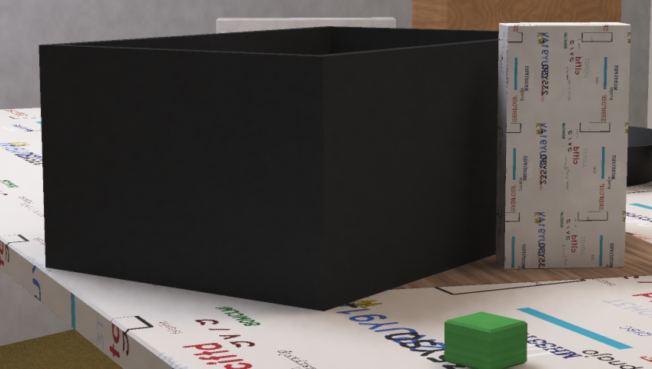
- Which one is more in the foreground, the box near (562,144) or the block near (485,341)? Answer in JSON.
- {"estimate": "block"}
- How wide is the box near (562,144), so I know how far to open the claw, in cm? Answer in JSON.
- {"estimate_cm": 9.6}
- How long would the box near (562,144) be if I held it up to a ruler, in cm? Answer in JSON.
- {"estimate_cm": 18.6}
